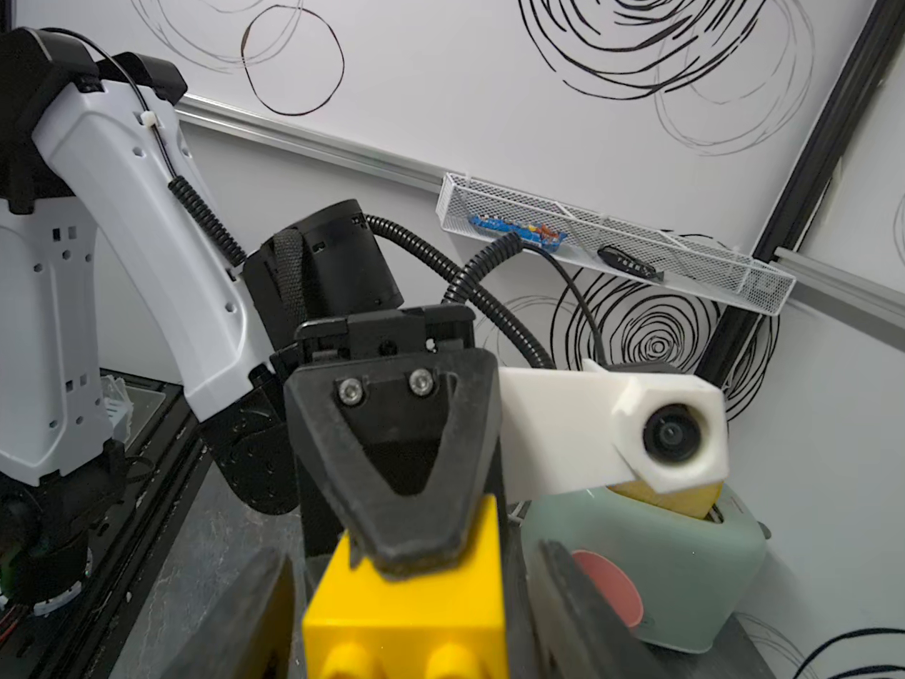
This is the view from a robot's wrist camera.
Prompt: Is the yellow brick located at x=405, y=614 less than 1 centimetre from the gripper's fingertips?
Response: No.

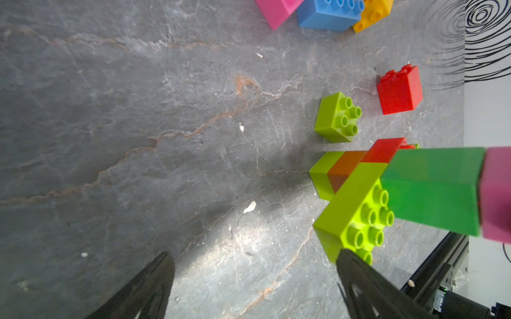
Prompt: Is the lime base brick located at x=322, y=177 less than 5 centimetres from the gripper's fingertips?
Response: No.

